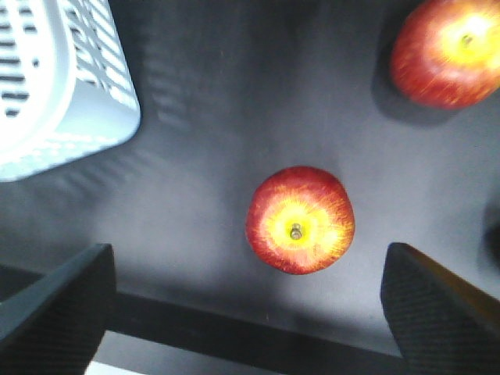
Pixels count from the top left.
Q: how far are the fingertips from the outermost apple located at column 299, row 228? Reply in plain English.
The outermost apple located at column 299, row 228 is 12.5 centimetres away.

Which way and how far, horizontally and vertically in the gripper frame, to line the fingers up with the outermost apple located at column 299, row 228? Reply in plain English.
Move the gripper 3.2 centimetres to the right and 4.6 centimetres down.

